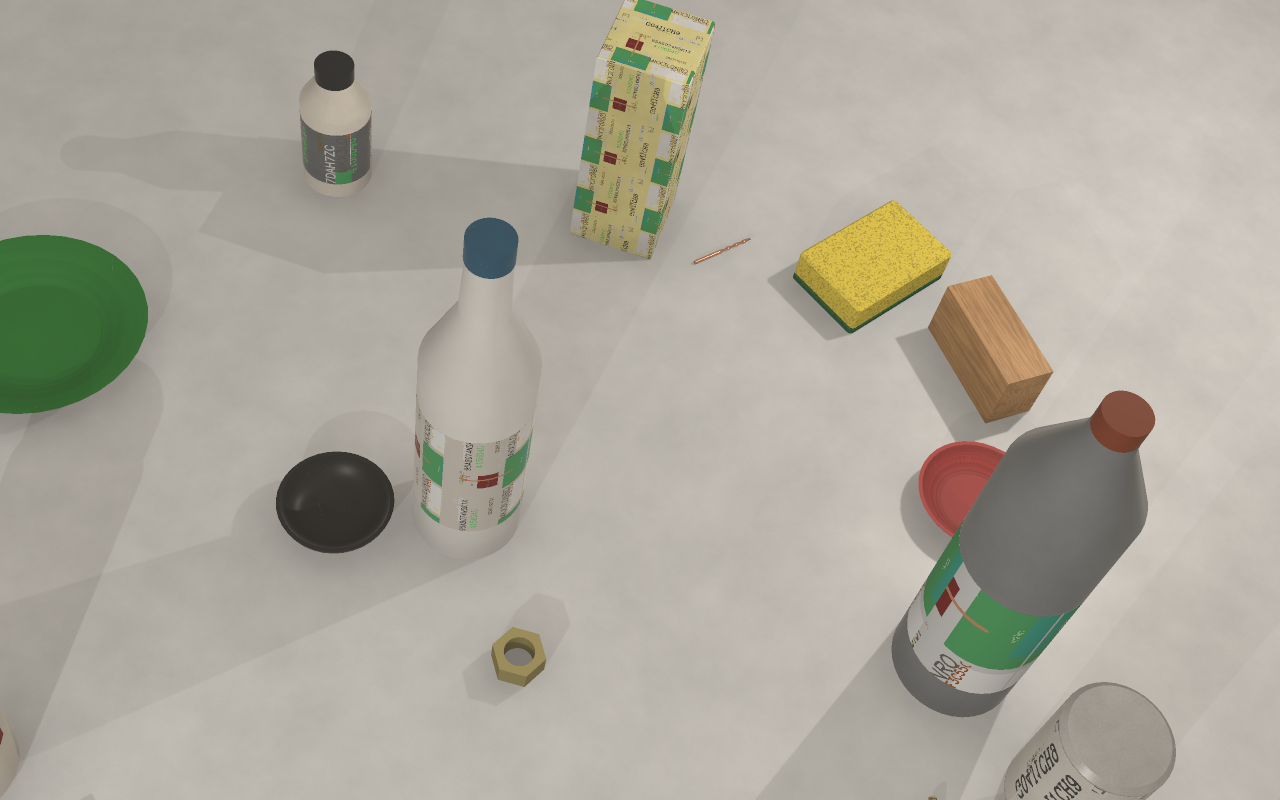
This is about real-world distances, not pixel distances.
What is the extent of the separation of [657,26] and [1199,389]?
532mm

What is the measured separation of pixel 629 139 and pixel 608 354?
0.542 ft

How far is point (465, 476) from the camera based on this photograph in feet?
3.214

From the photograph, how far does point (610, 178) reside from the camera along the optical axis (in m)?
1.186

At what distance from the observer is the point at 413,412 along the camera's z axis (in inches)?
44.59

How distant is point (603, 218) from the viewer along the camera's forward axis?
1224mm

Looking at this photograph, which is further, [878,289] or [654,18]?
[878,289]

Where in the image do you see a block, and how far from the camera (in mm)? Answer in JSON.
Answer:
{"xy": [989, 349], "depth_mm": 1172}

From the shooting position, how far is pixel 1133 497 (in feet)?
2.812

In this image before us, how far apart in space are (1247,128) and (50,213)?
106.1 centimetres

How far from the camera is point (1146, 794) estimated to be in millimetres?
927

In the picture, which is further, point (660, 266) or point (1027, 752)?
point (660, 266)

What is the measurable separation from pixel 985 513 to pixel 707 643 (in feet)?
0.792

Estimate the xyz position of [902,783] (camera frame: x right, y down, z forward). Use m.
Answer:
(0.175, 0.255, 1.021)

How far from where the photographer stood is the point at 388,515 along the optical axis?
105.7 cm

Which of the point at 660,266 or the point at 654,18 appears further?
the point at 660,266

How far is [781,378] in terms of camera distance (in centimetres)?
119.7

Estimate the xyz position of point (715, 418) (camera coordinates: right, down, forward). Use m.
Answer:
(0.057, 0.014, 1.167)

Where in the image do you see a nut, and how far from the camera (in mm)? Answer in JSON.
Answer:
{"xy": [524, 643], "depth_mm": 1030}
